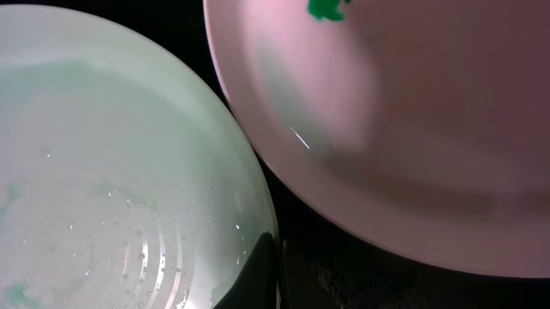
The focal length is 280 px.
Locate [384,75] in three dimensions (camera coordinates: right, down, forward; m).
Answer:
(0.043, -0.029, 0.106)

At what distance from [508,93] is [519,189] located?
0.116 ft

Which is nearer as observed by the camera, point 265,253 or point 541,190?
point 265,253

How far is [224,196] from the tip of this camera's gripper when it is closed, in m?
0.03

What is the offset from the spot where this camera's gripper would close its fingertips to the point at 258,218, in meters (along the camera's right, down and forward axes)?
(-0.005, -0.010, 0.013)

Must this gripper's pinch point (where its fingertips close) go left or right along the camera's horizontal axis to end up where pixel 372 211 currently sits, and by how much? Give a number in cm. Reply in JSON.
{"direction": "right", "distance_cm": 3.6}

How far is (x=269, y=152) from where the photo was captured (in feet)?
0.33

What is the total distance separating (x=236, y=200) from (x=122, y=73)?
0.224ft

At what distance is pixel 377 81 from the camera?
0.11m

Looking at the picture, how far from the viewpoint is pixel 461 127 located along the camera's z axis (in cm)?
10.5

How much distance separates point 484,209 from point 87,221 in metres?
0.16

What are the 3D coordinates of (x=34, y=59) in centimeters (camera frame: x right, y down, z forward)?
(-9.8, -3.9, 11.3)

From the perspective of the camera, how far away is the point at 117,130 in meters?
0.11

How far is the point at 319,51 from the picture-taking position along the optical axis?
0.349ft

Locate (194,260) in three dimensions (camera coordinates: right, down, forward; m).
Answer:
(-0.031, 0.043, 0.112)

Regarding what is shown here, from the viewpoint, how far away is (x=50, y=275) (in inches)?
4.57

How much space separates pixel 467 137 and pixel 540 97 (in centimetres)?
2.9

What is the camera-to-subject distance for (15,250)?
116 mm

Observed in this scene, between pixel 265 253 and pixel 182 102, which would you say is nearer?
pixel 265 253

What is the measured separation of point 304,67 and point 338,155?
0.04 m

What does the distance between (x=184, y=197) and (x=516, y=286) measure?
13.6cm

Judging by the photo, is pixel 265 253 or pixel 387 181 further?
pixel 387 181

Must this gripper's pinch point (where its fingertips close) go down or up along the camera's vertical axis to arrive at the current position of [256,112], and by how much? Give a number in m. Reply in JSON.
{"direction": "up", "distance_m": 0.050}

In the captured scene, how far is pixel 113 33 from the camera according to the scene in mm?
106

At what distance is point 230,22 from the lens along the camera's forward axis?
3.94 inches
